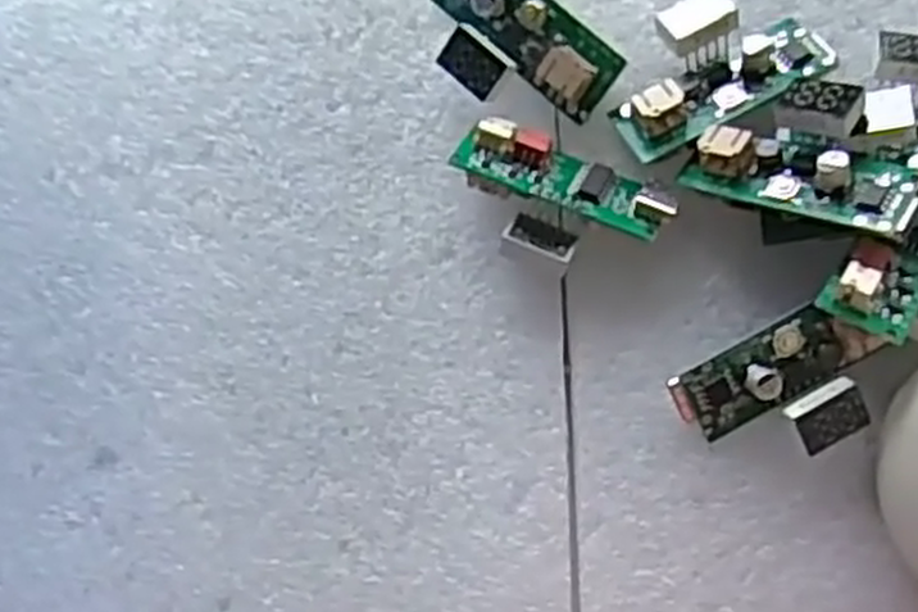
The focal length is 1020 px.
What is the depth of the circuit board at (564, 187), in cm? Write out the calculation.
Edge pixels: (457, 145), (651, 240)
Physical size ≈ 3.8 cm
Size in the image = √((651 - 457)² + (240 - 145)²) = 216 px
Distance = focal length · physical size / size in the image = 1020 · 3.8 / 216 = 17.9 cm
